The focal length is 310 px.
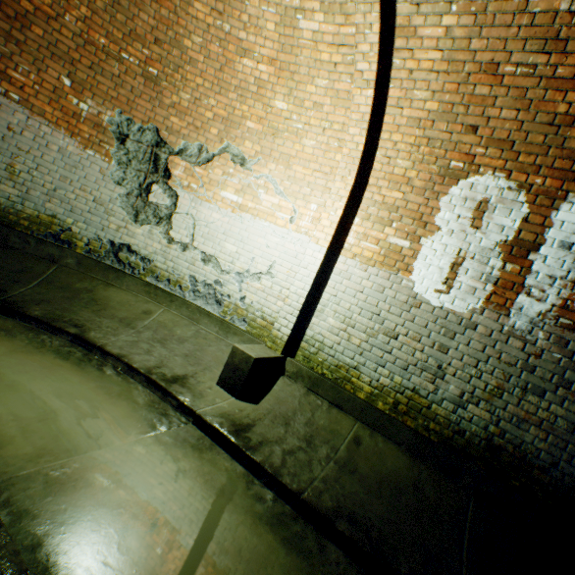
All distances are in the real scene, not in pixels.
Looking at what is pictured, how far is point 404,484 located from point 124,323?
3.93 meters

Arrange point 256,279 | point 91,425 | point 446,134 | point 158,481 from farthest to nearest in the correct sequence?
point 256,279
point 446,134
point 91,425
point 158,481

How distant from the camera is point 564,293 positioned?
3112 mm

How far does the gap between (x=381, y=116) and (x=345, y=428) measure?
12.4ft

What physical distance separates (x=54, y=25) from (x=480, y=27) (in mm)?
5214

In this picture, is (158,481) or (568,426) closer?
(158,481)

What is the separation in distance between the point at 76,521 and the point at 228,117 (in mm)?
4974

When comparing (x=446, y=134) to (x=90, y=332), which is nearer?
(x=446, y=134)

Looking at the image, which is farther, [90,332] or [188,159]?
[188,159]

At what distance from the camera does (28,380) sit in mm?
2734

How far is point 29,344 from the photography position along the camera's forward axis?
3.27 metres

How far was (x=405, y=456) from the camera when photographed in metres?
3.33

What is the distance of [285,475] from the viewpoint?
2.71m

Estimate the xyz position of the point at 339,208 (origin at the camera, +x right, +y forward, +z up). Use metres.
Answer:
(0.70, 4.13, 1.05)

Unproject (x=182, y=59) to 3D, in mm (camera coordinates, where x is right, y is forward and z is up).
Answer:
(-1523, 4585, 3309)

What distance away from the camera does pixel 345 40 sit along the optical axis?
3.64 m

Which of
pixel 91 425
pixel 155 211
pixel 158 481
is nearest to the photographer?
pixel 158 481

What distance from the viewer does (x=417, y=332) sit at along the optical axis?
3.70m

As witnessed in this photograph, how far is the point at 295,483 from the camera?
105 inches

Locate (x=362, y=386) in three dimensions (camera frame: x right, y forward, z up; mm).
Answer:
(938, 3885, -1225)

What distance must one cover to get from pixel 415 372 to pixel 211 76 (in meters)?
4.96

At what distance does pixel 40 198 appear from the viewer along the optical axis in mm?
4809

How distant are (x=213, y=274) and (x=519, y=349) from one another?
13.5ft
